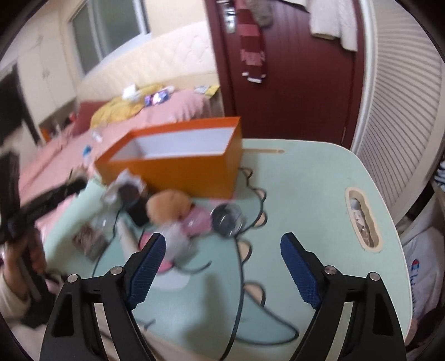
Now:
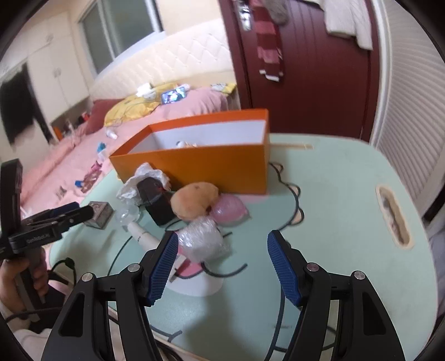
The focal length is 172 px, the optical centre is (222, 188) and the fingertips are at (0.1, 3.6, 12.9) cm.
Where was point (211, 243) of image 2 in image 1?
[180, 243]
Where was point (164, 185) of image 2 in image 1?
[142, 191]
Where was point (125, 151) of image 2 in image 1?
[108, 157]
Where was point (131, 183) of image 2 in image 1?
[113, 189]
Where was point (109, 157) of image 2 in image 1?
[94, 162]
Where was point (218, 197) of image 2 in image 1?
[188, 202]
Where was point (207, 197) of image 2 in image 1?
[178, 202]
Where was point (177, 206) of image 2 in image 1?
[152, 210]
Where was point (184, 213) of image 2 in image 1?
[157, 216]
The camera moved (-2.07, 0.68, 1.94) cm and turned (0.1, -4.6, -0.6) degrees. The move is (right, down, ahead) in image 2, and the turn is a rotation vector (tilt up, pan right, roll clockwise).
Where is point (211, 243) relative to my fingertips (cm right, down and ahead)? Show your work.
Match in image 1: (180, 243)
Lens distortion: too large to triangulate
Estimated depth ≈ 14.3 cm
Right of the camera = (x - centre x) × depth / focal length = (211 - 222) × 14.3 / 172 = -0.9 cm
Down from the camera = (y - centre y) × depth / focal length = (243 - 188) × 14.3 / 172 = 4.6 cm
Offset = (right, down, depth) - fingertips = (-0.9, 4.6, 14.3) - (0.1, 3.6, 12.9) = (-1.0, 1.0, 1.4) cm
Would closing now pinch that exact spot? maybe
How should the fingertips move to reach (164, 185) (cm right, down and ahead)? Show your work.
Match in image 1: (142, 191)
Lens distortion: small
Corrected for the turn = (142, 191) rotated by (-0.1, 4.6, 0.6) degrees = (158, 190)
Shift in x = 158 - 164 = -6 px, too small to triangulate
Estimated depth ≈ 20.2 cm
Right of the camera ≈ -7.0 cm
Down from the camera ≈ -0.3 cm
Offset = (right, down, depth) - fingertips = (-7.0, -0.3, 20.2) - (0.1, 3.6, 12.9) = (-7.1, -3.9, 7.3) cm
Would closing now pinch that exact spot? no
